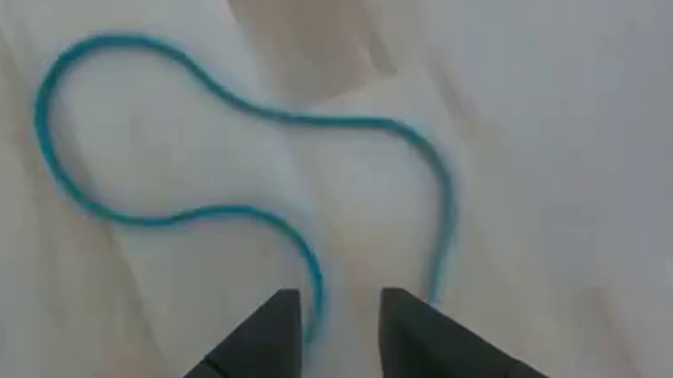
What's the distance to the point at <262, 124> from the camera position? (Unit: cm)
13.2 cm
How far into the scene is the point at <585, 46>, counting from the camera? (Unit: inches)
5.6 in
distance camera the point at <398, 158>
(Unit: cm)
13.5 cm
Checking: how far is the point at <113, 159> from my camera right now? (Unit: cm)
12.7 cm
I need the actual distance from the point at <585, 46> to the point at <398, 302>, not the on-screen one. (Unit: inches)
3.3 in
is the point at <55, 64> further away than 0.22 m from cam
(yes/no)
no
